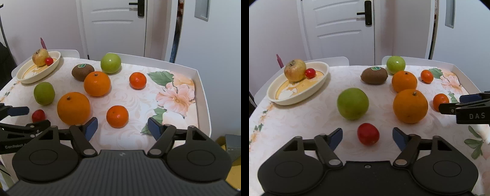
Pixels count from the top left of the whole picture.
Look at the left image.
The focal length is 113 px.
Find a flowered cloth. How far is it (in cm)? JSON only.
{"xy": [175, 96], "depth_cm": 23.5}
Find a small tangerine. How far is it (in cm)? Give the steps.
Pixel: (117, 116)
Edge pixels: (117, 105), (117, 128)
Size in pixels = 128 - 105 = 23 px
Physical size ≈ 3.7 cm
Depth = focal length × physical size / size in pixels = 113 × 3.7 / 23 = 18.2 cm
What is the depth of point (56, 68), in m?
0.345
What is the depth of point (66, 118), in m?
0.164
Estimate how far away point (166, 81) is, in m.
0.270
